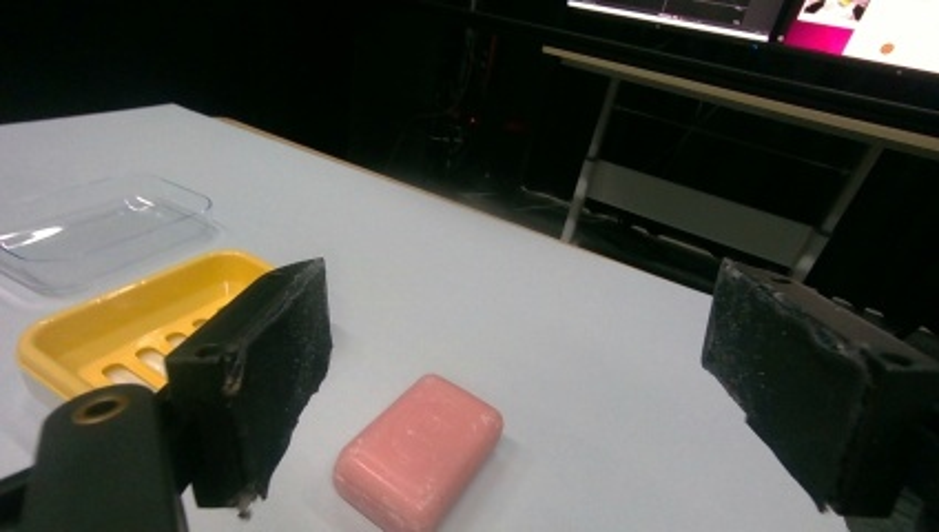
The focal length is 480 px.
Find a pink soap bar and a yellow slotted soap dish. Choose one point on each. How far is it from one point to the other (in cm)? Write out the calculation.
Pink soap bar: pixel (419, 448), depth ~ 22.0 cm
Yellow slotted soap dish: pixel (125, 318), depth ~ 27.1 cm
Gap across the image ~ 18.1 cm
Depth gap = 27.1 - 22.0 = 5.1 cm
Distance = sqrt(gap across the image**2 + depth gap**2) = sqrt(18.1**2 + 5.1**2) = 18.8 cm
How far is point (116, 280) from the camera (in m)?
0.331
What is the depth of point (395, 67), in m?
1.904
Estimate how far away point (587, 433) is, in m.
0.289
